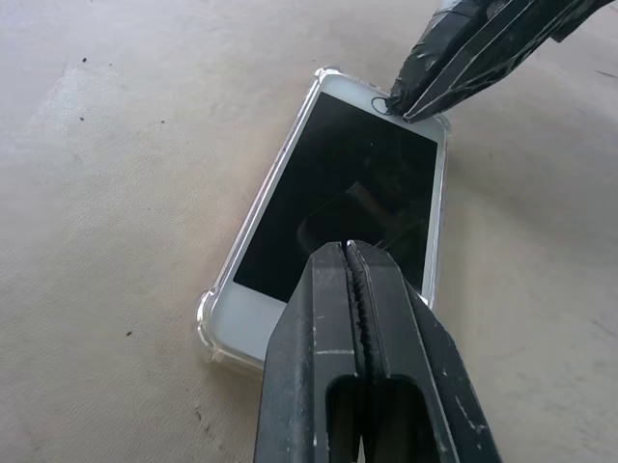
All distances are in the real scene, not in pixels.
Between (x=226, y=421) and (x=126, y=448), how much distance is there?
2.0 centimetres

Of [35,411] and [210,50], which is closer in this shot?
[35,411]

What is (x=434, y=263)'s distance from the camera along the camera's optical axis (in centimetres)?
12.2

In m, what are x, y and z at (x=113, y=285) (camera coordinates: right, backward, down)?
(-0.048, -0.093, 0.013)

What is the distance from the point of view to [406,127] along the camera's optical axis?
0.14m

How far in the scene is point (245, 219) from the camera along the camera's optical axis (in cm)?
11.3

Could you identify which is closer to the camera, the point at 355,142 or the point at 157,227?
the point at 157,227

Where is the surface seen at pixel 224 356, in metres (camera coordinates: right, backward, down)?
(-0.019, -0.088, 0.029)

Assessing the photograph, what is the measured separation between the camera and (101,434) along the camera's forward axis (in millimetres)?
78

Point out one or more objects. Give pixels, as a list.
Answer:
- thin clear plastic phone case (210, 312)

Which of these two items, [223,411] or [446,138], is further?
[446,138]

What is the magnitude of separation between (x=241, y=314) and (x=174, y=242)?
29mm

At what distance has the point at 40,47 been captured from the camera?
0.13 m

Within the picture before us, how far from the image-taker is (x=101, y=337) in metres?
0.09

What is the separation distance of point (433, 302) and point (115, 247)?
0.09 m

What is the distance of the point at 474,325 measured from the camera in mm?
114

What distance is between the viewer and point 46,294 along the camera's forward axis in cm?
8.7

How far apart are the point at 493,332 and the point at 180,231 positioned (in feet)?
0.32
